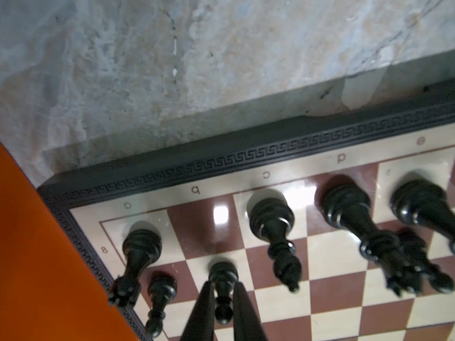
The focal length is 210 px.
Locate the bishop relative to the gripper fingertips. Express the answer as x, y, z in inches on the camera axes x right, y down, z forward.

[0.9, -1.2, -0.3]

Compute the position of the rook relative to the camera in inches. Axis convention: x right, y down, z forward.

[-1.4, 1.3, 3.7]

